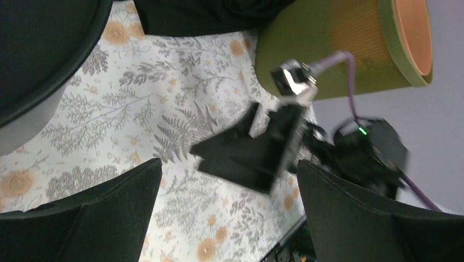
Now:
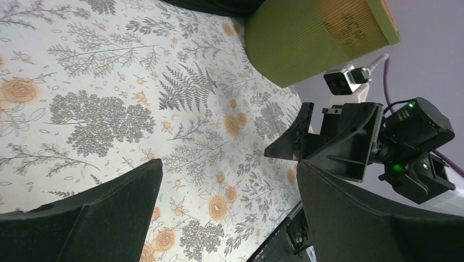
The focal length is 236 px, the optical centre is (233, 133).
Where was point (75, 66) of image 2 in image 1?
[67, 144]
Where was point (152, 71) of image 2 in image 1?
[146, 126]
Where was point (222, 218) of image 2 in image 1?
[210, 259]
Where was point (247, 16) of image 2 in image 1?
[260, 26]
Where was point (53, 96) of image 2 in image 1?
[49, 180]
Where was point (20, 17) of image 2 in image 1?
hidden
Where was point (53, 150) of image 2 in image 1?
hidden
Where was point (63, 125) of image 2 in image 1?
hidden
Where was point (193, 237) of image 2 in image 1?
out of view
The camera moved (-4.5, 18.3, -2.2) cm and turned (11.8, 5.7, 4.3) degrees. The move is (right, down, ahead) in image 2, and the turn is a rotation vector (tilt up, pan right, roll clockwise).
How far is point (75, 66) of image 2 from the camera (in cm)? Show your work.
Same point in image 1: (67, 144)
Lens distortion: small
Without the rotation = (67, 144) rotated by (-11.8, -5.7, -4.3) degrees = (25, 212)
Shift in y = 212 - 66 = 146 px
Pixels from centre = 212 - 133 = 79 px
Depth = (focal length * move down - pixels from centre * move ahead) / shift = (236 * 18.3 - 79 * (-2.2)) / 146 = (4318.8 - (-173.8)) / 146 = 4492.6 / 146 = 30.8 cm
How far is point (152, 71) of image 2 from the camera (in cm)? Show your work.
Same point in image 1: (146, 126)
Lens distortion: small
Without the rotation = (146, 126) rotated by (-11.8, -5.7, -4.3) degrees = (118, 184)
Shift in y = 184 - 71 = 113 px
Pixels from centre = 184 - 133 = 51 px
Depth = (focal length * move down - pixels from centre * move ahead) / shift = (236 * 18.3 - 51 * (-2.2)) / 113 = (4318.8 - (-112.2)) / 113 = 4431 / 113 = 39.2 cm
